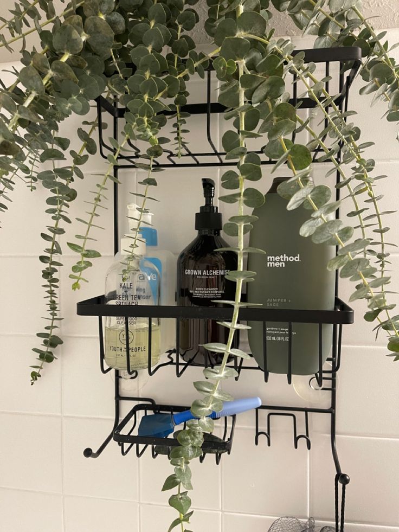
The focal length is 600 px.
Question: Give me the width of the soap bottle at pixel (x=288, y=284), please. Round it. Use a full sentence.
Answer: The real width of the soap bottle at pixel (x=288, y=284) is roughly 9 centimeters.

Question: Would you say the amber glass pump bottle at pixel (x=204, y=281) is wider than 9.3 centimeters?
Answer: Nope.

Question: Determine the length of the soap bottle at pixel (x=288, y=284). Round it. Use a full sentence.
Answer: The physical length of the soap bottle at pixel (x=288, y=284) comes to roughly 21 centimeters.

